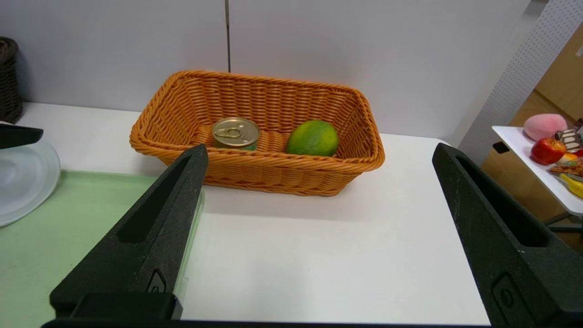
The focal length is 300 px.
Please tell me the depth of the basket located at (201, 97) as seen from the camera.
47.0 cm
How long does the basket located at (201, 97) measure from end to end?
29.7 cm
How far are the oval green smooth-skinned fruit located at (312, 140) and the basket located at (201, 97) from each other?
20.2 cm
